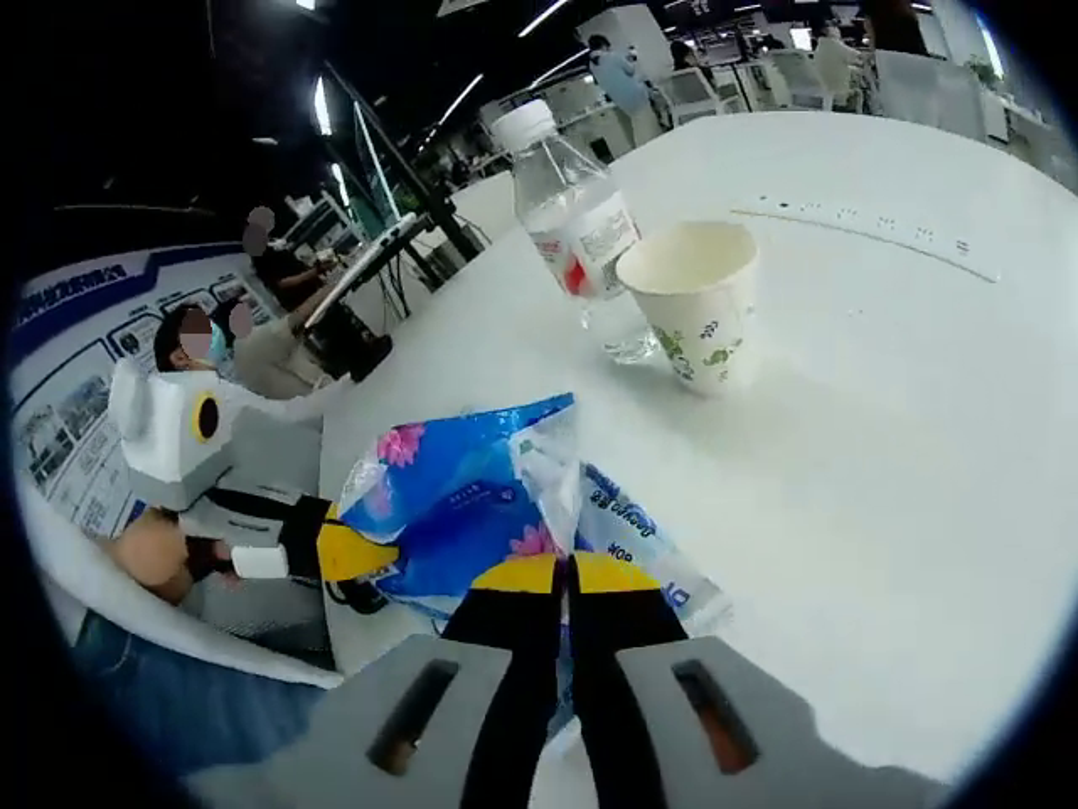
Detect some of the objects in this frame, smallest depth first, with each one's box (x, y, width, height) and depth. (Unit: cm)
white paper cup: [616, 222, 142, 174], 14.1 cm
clear plastic bottle: [492, 101, 165, 261], 16.7 cm

